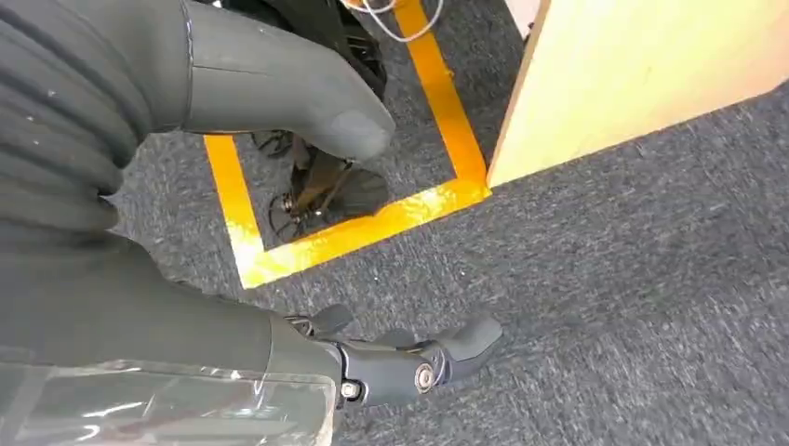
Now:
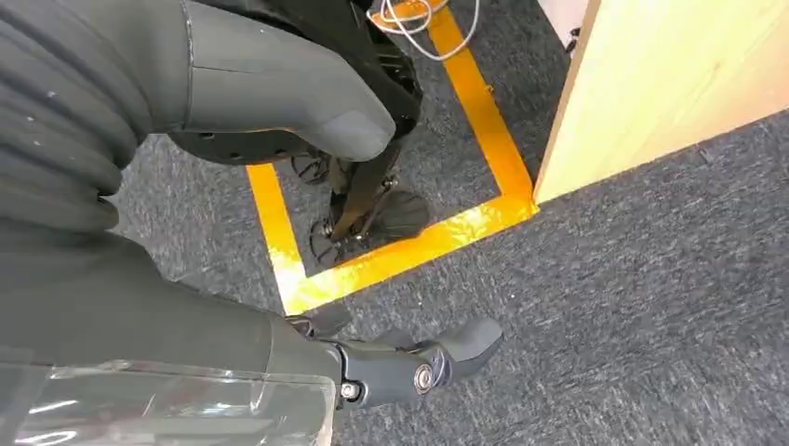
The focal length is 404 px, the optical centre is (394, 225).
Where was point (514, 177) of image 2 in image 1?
[470, 162]
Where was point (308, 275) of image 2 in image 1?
[266, 249]
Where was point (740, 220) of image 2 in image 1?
[664, 210]
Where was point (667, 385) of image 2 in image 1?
[594, 354]
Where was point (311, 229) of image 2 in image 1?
[270, 203]
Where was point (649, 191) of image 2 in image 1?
[590, 181]
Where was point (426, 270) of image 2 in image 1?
[383, 247]
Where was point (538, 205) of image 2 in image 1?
[490, 189]
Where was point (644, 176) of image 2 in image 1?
[586, 166]
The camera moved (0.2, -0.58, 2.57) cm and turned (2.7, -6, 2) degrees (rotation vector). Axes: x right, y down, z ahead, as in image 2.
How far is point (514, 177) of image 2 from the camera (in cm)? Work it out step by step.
Same point in image 1: (470, 162)
Lens distortion: small
Without the rotation = (470, 162) rotated by (-2.7, 6, -2) degrees = (512, 177)
Disparity in x = 512 - 514 = -2 px, too small to triangulate
Depth ≈ 78.2 cm
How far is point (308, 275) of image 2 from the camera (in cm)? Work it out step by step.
Same point in image 1: (266, 249)
Lens distortion: small
Without the rotation = (266, 249) rotated by (-2.7, 6, -2) degrees = (312, 271)
Disparity in x = 312 - 308 = 4 px, too small to triangulate
Depth ≈ 80.3 cm
